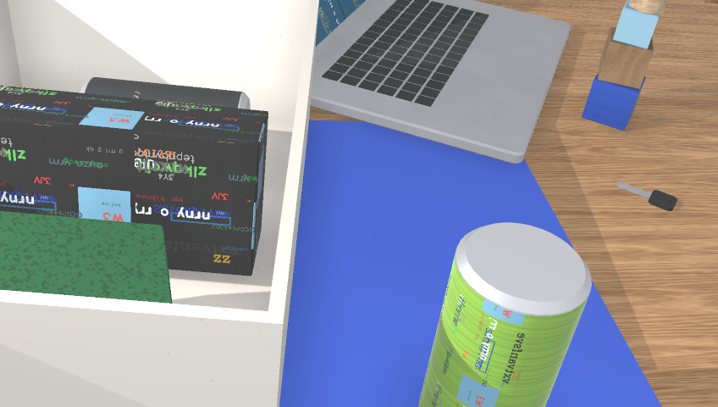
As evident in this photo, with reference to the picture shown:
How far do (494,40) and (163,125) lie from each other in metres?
0.498

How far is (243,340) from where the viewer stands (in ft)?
1.050

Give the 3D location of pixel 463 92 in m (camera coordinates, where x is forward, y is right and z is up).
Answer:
(0.742, 0.103, 0.108)

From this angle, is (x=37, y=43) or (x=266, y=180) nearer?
(x=266, y=180)

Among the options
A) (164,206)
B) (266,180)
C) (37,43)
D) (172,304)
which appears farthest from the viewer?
(37,43)

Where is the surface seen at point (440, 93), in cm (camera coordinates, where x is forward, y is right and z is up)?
(73.5, 7.9, 10.7)

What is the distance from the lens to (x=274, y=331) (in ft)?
1.040

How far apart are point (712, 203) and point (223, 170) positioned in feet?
1.426

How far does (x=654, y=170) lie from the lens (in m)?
0.687

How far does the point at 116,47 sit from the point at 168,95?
0.117 meters

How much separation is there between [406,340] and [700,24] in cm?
75.8

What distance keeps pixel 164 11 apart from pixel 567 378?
16.67 inches

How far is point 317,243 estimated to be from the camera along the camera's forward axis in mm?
548

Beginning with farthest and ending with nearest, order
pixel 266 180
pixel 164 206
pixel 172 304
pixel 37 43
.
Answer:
pixel 37 43 → pixel 266 180 → pixel 164 206 → pixel 172 304

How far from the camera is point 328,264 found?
20.90 inches

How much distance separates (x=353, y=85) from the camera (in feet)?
2.386

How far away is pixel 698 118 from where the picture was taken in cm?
78.4

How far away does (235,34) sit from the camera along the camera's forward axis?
636 millimetres

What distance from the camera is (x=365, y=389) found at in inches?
17.48

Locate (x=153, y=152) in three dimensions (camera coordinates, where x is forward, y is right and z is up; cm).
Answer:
(45.3, -12.3, 3.1)

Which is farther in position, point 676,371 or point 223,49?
point 223,49

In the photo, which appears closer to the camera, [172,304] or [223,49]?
[172,304]

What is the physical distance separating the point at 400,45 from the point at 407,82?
0.087 m
